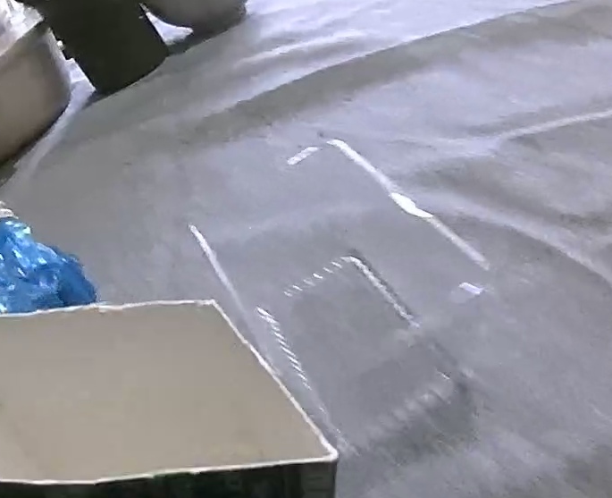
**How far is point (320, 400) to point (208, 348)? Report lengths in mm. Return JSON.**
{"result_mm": 70}

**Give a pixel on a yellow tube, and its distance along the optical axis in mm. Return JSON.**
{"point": null, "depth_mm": null}

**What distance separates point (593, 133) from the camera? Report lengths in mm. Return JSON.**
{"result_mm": 203}

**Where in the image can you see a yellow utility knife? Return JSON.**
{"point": null}

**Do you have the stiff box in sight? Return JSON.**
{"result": true}

